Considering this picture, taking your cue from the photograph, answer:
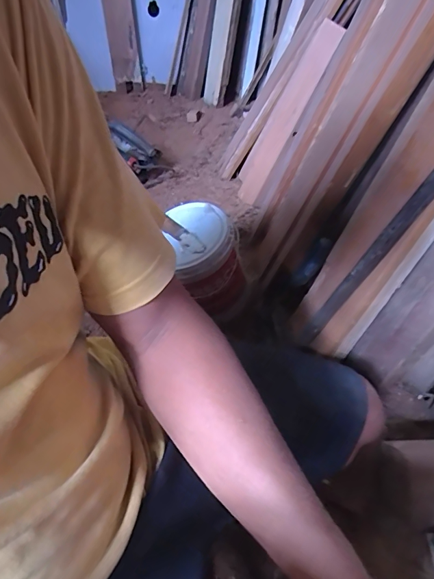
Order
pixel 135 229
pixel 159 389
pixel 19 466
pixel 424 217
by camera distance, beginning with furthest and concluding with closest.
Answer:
1. pixel 424 217
2. pixel 159 389
3. pixel 135 229
4. pixel 19 466

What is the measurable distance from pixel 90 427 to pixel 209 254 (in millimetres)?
467

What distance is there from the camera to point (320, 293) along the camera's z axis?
67.8cm

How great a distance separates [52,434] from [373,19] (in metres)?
0.88

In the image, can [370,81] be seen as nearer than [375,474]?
No

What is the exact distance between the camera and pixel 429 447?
1.806 ft

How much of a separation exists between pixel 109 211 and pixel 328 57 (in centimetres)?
92.2

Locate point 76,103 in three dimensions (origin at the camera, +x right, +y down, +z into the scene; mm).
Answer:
(-85, -112, 238)

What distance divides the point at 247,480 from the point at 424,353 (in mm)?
514

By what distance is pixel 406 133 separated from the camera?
561 mm

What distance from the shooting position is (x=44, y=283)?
231 millimetres

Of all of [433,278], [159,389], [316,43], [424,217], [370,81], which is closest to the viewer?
[159,389]

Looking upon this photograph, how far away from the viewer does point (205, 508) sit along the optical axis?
0.34 meters

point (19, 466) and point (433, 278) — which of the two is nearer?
point (19, 466)

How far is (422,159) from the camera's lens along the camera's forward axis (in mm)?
538

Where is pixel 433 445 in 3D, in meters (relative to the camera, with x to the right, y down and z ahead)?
(0.303, 0.217, 0.551)

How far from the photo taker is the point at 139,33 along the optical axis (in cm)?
209.0

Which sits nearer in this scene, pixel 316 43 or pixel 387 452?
pixel 387 452

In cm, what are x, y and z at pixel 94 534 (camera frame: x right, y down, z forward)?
(-8.8, 17.6, 28.4)

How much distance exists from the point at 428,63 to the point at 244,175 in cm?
69.0

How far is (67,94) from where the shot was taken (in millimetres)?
230

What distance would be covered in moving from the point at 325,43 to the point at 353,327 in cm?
76.8

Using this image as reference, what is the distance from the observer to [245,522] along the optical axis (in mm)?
286
